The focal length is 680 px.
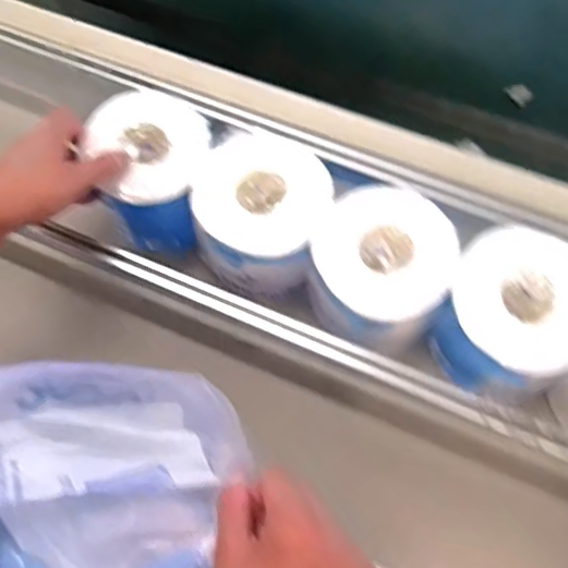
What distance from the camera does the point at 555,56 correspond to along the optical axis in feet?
7.171

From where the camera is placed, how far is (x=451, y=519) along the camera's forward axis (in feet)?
1.913

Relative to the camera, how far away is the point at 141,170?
0.587m

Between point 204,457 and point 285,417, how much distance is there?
0.635 ft

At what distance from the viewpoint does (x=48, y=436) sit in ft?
1.504

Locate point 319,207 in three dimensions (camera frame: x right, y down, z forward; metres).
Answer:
(0.029, -0.064, 0.562)

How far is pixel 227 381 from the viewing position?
661 mm

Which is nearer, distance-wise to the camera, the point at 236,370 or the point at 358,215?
the point at 358,215

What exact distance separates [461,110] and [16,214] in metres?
1.373

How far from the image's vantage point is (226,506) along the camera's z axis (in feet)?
1.473

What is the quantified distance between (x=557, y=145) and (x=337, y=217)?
1.276 m

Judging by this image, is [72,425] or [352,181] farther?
[352,181]

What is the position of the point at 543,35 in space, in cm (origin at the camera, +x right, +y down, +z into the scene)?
(83.2, -80.2, 217.4)

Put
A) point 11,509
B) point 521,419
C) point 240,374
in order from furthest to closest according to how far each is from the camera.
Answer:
point 240,374
point 521,419
point 11,509

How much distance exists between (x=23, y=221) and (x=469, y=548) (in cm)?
43.2

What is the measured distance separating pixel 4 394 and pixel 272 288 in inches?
10.22

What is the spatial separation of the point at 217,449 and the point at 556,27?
211.1 centimetres

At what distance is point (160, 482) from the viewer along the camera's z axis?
454 mm

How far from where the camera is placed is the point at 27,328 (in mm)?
679

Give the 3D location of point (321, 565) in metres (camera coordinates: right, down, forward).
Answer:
(0.020, 0.154, 0.389)

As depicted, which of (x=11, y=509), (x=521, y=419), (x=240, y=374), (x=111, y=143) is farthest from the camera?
(x=240, y=374)

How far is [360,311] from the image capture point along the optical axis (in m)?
0.538

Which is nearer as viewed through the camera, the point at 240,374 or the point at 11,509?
the point at 11,509
